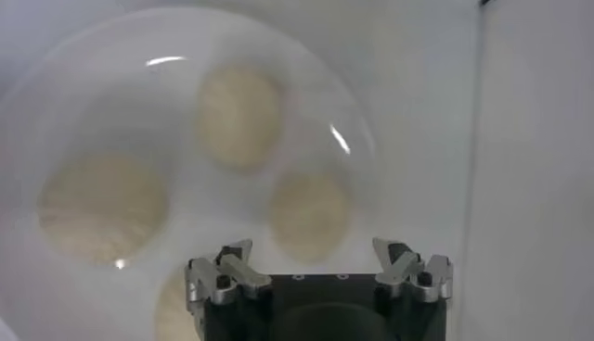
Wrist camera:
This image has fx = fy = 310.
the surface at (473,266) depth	0.358m.
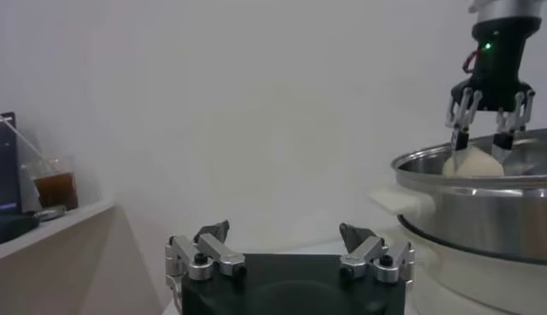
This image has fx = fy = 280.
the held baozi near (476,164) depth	0.360m.
